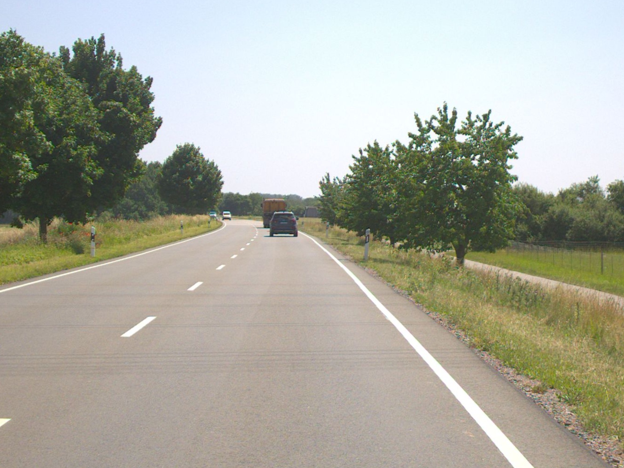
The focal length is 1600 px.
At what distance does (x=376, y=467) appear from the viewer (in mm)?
9669

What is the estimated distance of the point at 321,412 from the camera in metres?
12.4

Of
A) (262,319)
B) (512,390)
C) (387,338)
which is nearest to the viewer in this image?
(512,390)

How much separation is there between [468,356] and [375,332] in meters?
3.21

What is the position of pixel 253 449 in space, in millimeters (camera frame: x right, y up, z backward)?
(-378, -1389, -10406)

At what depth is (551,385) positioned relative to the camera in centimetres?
1484

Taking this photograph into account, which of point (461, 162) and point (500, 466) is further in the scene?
point (461, 162)

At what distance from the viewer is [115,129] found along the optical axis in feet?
196

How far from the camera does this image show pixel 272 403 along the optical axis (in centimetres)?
1283

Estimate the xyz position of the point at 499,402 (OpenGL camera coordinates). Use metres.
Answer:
(1.53, -1.37, -13.02)

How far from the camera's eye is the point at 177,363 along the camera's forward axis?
16130 mm

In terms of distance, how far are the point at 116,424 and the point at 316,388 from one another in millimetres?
2957

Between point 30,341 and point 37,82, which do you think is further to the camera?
point 37,82

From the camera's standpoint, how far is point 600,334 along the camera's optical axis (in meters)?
21.0

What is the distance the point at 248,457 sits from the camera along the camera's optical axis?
398 inches

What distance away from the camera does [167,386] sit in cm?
1401

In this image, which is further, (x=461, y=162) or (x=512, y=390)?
(x=461, y=162)

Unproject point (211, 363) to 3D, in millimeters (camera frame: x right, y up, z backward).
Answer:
(-1015, -1311, -16268)

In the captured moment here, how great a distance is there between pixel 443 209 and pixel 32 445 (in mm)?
42963

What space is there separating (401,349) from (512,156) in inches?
1324

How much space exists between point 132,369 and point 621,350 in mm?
6322

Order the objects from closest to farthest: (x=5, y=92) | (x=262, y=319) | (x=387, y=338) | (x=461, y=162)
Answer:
(x=387, y=338) → (x=262, y=319) → (x=5, y=92) → (x=461, y=162)

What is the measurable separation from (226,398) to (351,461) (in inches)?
133
